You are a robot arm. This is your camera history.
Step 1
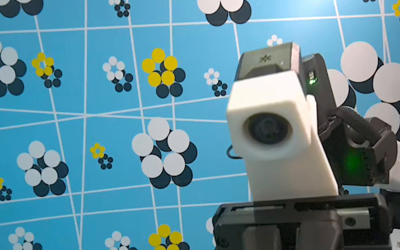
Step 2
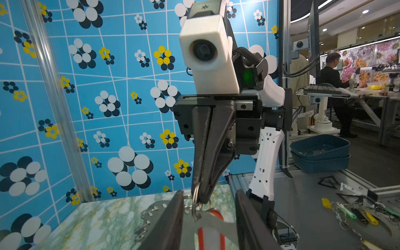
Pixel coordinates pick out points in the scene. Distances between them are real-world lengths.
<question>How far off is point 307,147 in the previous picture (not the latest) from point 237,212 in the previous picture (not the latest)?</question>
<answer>Roughly 6 centimetres</answer>
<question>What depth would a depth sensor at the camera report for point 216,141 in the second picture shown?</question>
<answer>Roughly 12 centimetres</answer>
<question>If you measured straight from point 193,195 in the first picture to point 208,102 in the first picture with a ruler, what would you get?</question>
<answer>Roughly 19 centimetres</answer>
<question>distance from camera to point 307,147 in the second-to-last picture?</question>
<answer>Roughly 15 centimetres</answer>
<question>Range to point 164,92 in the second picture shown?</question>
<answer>Roughly 64 centimetres</answer>
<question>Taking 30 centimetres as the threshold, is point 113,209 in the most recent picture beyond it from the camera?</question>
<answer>Yes</answer>
